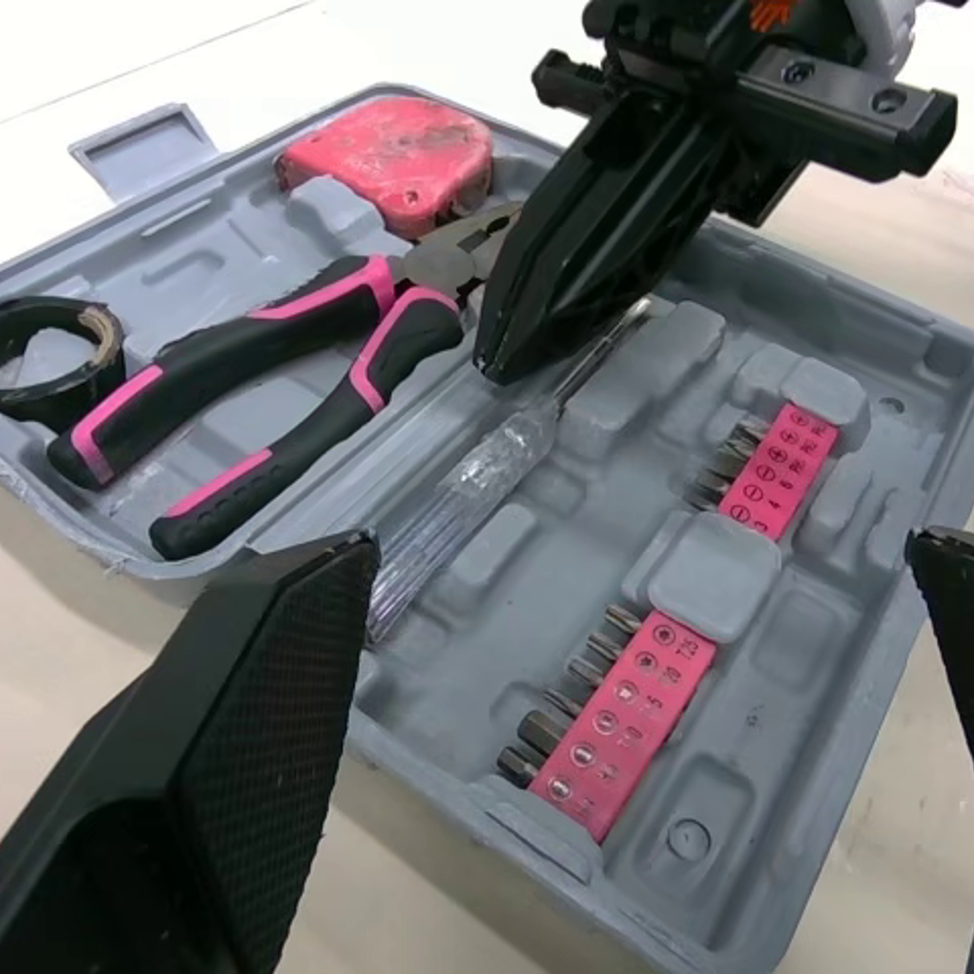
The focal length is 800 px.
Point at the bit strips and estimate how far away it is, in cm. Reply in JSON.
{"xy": [623, 715], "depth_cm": 16.0}
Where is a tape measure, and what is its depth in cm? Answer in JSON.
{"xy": [386, 163], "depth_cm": 26.8}
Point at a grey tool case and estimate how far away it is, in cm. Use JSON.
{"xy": [889, 404], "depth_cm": 22.9}
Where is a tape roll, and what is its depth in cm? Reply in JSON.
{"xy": [63, 317], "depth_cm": 21.6}
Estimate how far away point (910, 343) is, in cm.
24.2
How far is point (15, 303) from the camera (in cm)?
21.3
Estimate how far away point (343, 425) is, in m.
0.197
